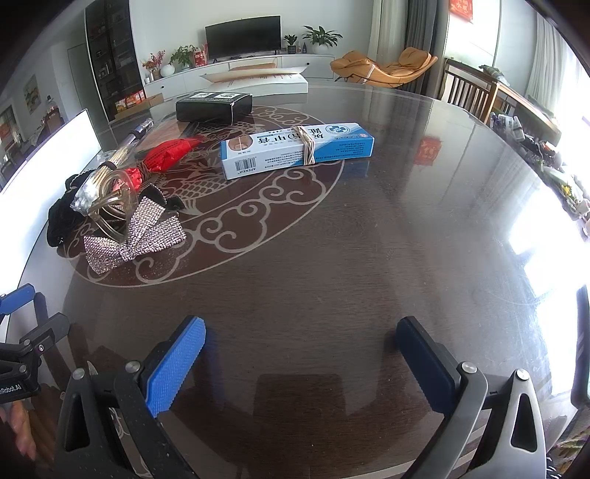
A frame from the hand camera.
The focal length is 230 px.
Give me the range from the camera to the dark round table at (332, 258).
Answer: Around 139 mm.
how far away is pixel (247, 114) from the camera in this shot
Answer: Around 282 mm.
Camera distance of pixel (278, 440)?
Answer: Around 80 mm.
If you stretched a string from the dark round table at (332, 258) straight to pixel (293, 111), how long would it be?
Answer: Around 260 mm.
Which is farther out, pixel (293, 111) or the glossy table at (424, 240)?
Answer: Pixel (293, 111).
is pixel (441, 332) further away than 60 mm from cam
Answer: Yep.
